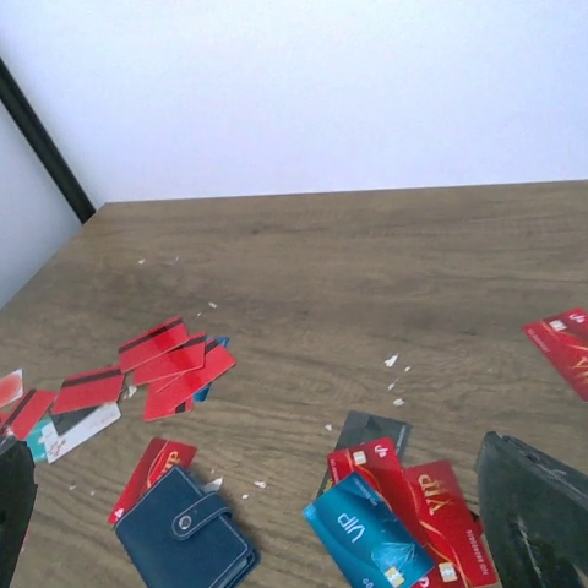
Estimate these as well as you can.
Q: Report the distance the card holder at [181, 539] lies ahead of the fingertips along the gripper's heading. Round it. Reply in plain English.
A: Counting only the direction the gripper points, the card holder at [181, 539] is ahead of the jaw tips by 7 in.
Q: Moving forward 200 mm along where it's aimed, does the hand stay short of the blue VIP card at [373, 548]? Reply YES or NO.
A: NO
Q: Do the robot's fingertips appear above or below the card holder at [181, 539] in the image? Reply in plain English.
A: The robot's fingertips appear above the card holder at [181, 539] in the image.
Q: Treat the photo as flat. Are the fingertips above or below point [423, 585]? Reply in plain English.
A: In the photo, the fingertips are above point [423, 585].
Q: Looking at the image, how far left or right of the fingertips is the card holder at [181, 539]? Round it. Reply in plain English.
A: To line the gripper up with the card holder at [181, 539], it needs to move 2 in to the left.
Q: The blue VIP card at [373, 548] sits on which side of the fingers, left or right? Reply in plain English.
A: To reach the blue VIP card at [373, 548], the hand has to go right.
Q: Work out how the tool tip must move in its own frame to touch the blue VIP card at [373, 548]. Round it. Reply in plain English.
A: In the end effector's own frame, reaching the blue VIP card at [373, 548] takes a move of 3 in to the right, 9 in down and 6 in forward.
